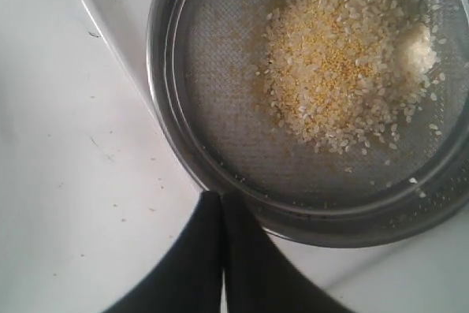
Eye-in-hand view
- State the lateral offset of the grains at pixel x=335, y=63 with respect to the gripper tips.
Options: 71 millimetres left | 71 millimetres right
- 71 millimetres right
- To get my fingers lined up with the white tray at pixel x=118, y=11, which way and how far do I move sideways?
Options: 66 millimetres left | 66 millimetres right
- 66 millimetres left
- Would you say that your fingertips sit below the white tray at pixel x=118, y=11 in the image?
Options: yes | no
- yes
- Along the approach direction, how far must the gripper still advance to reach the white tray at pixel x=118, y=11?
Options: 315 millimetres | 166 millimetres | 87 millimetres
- 166 millimetres
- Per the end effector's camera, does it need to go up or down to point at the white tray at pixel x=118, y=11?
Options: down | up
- up
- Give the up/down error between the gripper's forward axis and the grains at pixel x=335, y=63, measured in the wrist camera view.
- 19 millimetres up
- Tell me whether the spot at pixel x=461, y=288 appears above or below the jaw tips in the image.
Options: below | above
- below
